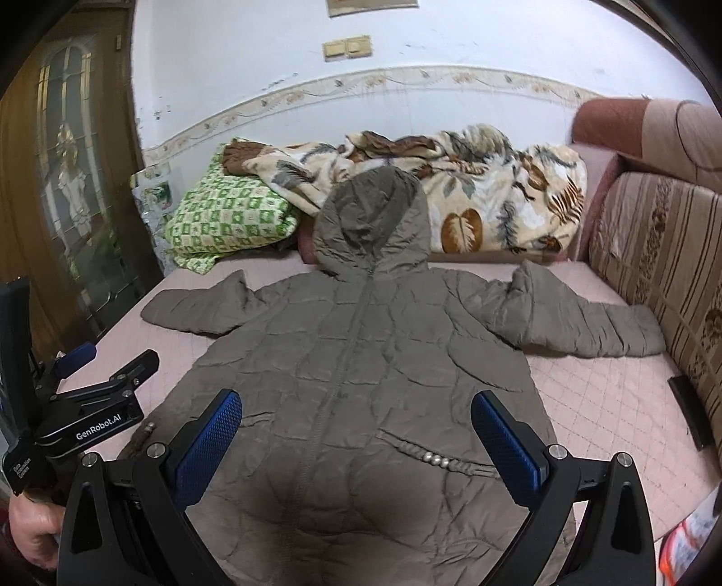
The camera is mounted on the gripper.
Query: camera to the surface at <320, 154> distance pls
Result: 0.756 metres
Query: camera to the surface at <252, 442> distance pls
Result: 0.271 metres
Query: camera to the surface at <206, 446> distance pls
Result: 0.077 metres
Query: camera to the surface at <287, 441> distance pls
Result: 0.273 metres
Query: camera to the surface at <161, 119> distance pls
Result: 0.844 metres
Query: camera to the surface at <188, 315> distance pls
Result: 0.555 metres
